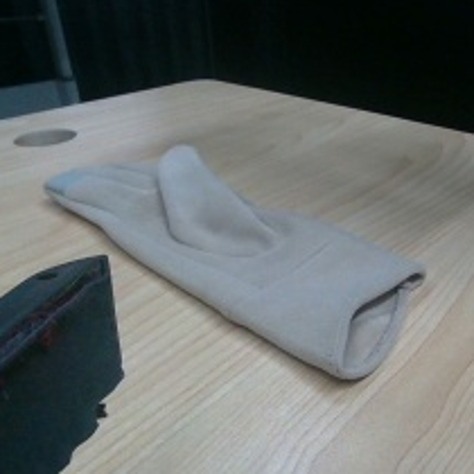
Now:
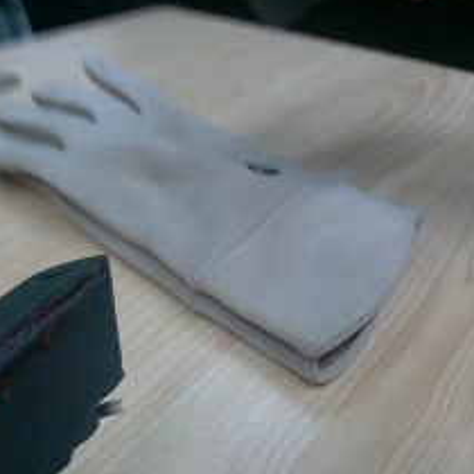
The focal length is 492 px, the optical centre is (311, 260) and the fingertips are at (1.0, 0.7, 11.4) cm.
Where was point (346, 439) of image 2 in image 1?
[364, 437]
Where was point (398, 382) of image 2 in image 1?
[414, 391]
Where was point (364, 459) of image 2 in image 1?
[381, 455]
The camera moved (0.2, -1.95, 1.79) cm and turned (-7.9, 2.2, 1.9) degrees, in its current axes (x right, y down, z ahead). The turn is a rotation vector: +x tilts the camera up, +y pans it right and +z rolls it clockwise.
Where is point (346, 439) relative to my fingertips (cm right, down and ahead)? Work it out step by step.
Match in image 1: (364, 437)
Lens distortion: small
With the camera's turn undone = (364, 437) rotated by (7.9, -2.2, -1.9) degrees = (348, 362)
Shift in y = 362 - 439 = -77 px
Pixels from centre = 362 - 260 = 102 px
Depth = (focal length · move down - pixels from centre · move ahead) / shift = (492 · (-1.95) - 102 · 1.79) / (-77) = (-959.4 - 182.58) / (-77) = -1141.98 / (-77) = 14.8 cm
Right of the camera = (x - centre x) · depth / focal length = (346 - 311) · 14.8 / 492 = 1.1 cm
Down from the camera = (y - centre y) · depth / focal length = (439 - 260) · 14.8 / 492 = 5.4 cm
From the fingertips = (right, down, depth) - fingertips = (1.1, 5.4, 14.8) - (1.0, 0.7, 11.4) = (0.1, 4.7, 3.4) cm
Between the fingers? no
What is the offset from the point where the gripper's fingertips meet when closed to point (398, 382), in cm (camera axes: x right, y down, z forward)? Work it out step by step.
Match in image 1: (414, 391)
Lens distortion: small
With the camera's turn undone = (414, 391) rotated by (7.9, -2.2, -1.9) degrees = (395, 317)
Shift in y = 317 - 382 = -65 px
Pixels from centre = 317 - 260 = 57 px
Depth = (focal length · move down - pixels from centre · move ahead) / shift = (492 · (-1.95) - 57 · 1.79) / (-65) = (-959.4 - 102.03) / (-65) = -1061.43 / (-65) = 16.3 cm
Right of the camera = (x - centre x) · depth / focal length = (398 - 311) · 16.3 / 492 = 2.9 cm
Down from the camera = (y - centre y) · depth / focal length = (382 - 260) · 16.3 / 492 = 4.0 cm
From the fingertips = (right, down, depth) - fingertips = (2.9, 4.0, 16.3) - (1.0, 0.7, 11.4) = (1.9, 3.3, 4.9) cm
Between the fingers? no
